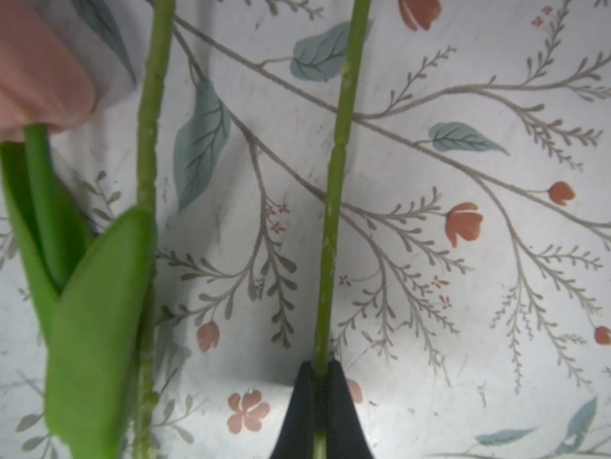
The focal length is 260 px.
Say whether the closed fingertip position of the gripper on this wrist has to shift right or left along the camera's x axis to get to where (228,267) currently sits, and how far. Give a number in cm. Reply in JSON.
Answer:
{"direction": "left", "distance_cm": 3.1}

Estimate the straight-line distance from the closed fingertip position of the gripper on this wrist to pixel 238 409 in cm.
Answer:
3.1

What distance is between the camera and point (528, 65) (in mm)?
90

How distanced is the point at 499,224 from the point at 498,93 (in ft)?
0.15

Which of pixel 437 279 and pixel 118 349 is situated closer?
pixel 118 349

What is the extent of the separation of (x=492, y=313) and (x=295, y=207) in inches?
3.43

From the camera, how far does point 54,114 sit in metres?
0.07

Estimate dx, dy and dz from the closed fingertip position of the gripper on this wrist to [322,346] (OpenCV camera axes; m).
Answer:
(0.002, -0.010, 0.002)

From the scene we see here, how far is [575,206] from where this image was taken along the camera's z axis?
96mm

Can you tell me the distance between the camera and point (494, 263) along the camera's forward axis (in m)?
0.10

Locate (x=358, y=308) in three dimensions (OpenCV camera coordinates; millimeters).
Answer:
(20, 28, 96)

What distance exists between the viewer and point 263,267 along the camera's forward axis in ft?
0.30

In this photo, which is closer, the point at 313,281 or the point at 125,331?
the point at 125,331

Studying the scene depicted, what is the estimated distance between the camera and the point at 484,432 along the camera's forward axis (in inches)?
4.08

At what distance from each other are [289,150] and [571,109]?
0.11 meters

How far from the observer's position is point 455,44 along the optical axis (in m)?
0.09

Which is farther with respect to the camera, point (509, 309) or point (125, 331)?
point (509, 309)

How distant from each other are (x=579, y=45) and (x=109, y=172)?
6.77 inches

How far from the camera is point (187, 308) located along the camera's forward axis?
0.303 ft

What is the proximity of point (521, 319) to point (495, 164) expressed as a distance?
0.06 metres

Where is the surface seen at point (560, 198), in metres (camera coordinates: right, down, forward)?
(0.100, -0.011, 0.095)

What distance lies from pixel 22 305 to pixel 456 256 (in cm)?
15.2

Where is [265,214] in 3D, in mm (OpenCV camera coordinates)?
(-14, -5, 90)

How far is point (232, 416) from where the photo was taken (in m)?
0.10

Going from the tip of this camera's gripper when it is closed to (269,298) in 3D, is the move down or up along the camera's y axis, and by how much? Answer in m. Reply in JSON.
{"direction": "up", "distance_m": 0.028}
